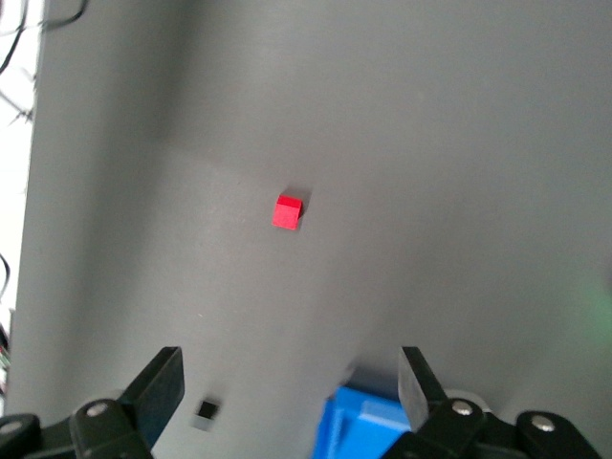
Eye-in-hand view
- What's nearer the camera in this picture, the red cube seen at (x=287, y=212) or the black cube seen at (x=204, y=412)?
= red cube
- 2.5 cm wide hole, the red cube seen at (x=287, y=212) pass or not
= No
